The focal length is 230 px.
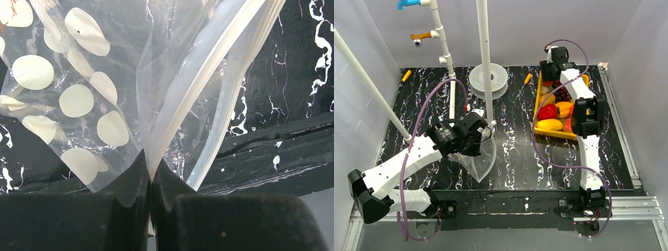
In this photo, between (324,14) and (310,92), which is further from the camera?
(310,92)

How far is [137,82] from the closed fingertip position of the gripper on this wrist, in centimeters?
15.6

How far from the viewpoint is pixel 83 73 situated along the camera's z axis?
27.2 cm

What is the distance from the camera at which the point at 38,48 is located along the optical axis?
250 mm

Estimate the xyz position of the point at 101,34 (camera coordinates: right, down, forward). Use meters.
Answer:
(-0.077, -0.107, 0.261)

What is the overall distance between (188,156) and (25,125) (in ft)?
0.737

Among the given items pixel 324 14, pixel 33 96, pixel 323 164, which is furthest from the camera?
pixel 323 164

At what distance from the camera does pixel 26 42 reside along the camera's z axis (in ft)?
0.807

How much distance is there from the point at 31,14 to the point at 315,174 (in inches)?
18.86

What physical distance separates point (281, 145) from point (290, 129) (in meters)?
0.028

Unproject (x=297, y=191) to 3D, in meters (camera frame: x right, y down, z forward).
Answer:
(0.227, 0.114, 0.402)

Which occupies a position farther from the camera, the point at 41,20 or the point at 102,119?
the point at 102,119

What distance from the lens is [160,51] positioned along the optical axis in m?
0.278

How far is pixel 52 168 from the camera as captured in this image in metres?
0.319

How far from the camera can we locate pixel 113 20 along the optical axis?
0.260 metres

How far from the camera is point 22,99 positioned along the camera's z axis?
0.877 ft

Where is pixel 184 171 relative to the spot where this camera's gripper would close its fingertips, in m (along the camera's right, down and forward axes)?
(0.037, 0.049, 0.187)

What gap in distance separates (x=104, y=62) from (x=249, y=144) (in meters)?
0.245

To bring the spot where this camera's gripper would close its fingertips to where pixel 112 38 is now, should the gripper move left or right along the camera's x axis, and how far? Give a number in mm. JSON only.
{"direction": "left", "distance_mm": 54}

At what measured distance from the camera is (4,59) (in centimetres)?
25.1

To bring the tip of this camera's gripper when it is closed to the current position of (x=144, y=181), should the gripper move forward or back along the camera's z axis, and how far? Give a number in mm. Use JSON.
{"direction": "back", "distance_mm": 58}

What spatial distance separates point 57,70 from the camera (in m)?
0.263

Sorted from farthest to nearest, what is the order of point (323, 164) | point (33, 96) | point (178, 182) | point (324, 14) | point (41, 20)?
point (323, 164), point (324, 14), point (33, 96), point (41, 20), point (178, 182)

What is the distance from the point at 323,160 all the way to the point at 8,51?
1.596 feet

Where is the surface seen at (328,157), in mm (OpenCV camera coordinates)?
(269, 53, 388)

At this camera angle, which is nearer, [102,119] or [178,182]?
[178,182]

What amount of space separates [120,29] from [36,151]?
202 mm
